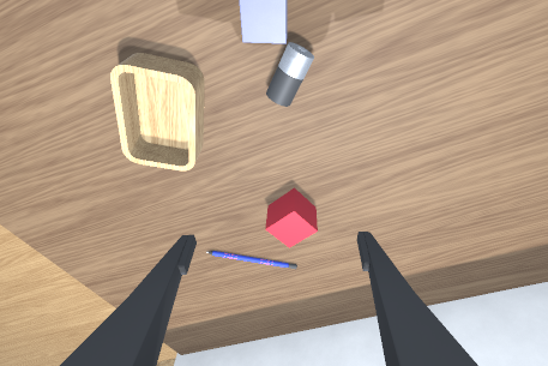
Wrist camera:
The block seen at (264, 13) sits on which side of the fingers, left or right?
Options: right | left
left
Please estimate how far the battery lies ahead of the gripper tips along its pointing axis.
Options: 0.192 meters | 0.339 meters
0.192 meters
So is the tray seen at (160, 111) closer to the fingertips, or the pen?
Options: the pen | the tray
the tray
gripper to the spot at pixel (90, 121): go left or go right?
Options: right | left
left
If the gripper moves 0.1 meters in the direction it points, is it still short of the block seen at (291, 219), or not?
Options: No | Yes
Yes
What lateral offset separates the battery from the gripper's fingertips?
Right by 0.003 meters
